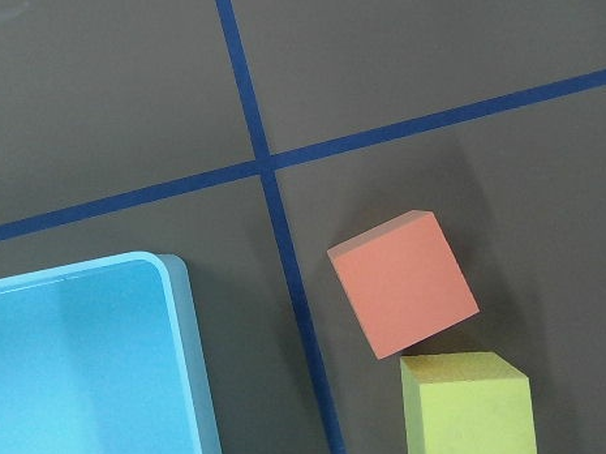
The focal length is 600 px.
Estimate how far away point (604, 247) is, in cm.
39.5
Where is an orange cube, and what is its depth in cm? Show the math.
Location: (404, 286)
Opposite edges: (352, 305), (453, 257)
Size in pixels = √((453 − 352)² + (305 − 257)²) = 112 px
True size ≈ 6.2 cm
Depth = focal length × true size ÷ size in pixels = 600 × 6.2 ÷ 112 = 33.2 cm
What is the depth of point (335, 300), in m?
0.40
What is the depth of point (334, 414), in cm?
39.1
